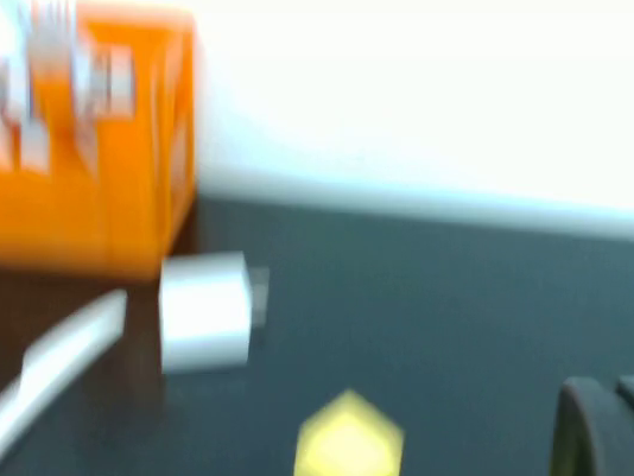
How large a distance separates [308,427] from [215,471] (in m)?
0.057

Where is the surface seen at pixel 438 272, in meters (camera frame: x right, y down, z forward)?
(0.091, 0.026, 0.536)

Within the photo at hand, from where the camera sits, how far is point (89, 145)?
17.76 inches

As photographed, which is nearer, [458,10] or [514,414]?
[514,414]

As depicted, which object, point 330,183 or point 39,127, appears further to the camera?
point 330,183

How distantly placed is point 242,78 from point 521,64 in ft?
0.720

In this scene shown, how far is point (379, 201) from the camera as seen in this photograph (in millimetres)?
619

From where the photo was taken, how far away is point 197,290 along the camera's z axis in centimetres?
44.5

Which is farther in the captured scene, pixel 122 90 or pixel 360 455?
pixel 122 90

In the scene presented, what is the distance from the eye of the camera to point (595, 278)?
0.546m

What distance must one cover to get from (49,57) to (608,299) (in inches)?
16.30

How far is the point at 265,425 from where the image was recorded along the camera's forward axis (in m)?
0.394

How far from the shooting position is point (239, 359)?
0.437m

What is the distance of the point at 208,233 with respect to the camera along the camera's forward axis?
1.828 feet

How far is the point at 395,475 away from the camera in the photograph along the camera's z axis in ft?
1.111

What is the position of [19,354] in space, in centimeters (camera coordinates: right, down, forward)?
(-17.5, 6.9, 42.9)

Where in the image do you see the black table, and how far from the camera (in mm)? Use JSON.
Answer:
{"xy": [480, 306], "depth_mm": 503}

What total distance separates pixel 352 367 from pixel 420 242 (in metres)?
0.162

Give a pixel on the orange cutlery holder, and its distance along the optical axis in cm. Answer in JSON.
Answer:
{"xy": [89, 164], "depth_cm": 45.8}

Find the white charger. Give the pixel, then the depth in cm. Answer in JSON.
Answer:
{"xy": [204, 309], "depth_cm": 43.0}
